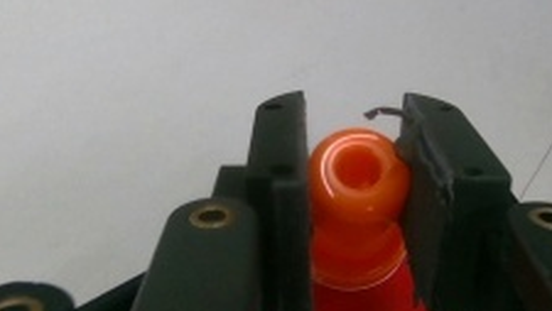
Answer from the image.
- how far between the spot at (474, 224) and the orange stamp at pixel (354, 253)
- Approx. 1.2 inches
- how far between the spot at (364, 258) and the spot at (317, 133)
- Approx. 3.0 inches
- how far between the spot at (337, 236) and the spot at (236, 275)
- Approx. 1.6 inches
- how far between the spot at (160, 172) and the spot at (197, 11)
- Approx. 3.1 inches
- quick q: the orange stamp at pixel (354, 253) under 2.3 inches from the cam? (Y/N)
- N
